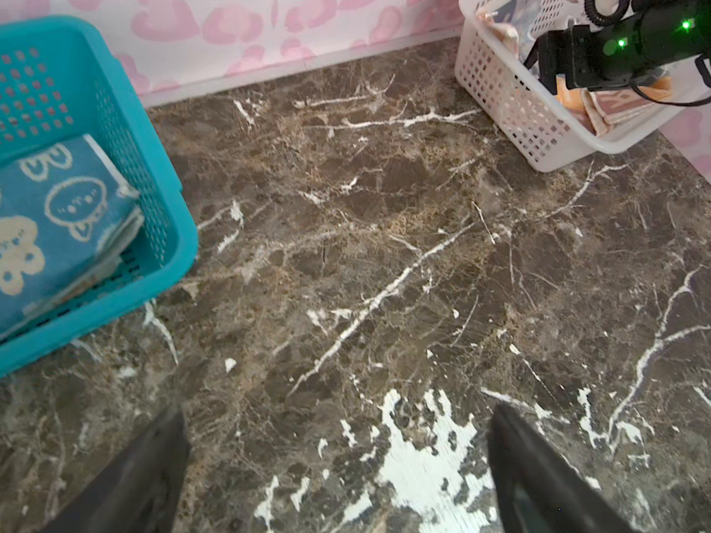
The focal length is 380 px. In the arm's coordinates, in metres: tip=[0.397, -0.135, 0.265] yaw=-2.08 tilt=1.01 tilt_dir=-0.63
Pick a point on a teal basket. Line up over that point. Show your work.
Teal basket: at (159, 177)
Where the gripper would land: (267, 444)
Error right in the image ≈ -0.099 m
Error up in the image ≈ 0.161 m
Image right, in the arm's axes = (cos(yaw), sin(yaw)) = (cos(-2.08), sin(-2.08)) = (-0.487, -0.873)
Image up, in the arm's axes = (-sin(yaw), cos(yaw)) = (0.873, -0.487)
Move = error right · image right + error up · image up = -0.099 · (-0.487, -0.873) + 0.161 · (0.873, -0.487) = (0.189, 0.008) m
Goal = tip + move = (0.397, -0.135) + (0.189, 0.008) = (0.586, -0.127) m
Length of the move = √(0.189² + 0.008²) = 0.189 m
Lined up already (within 0.02 m)? 0.189 ≥ 0.02, so no
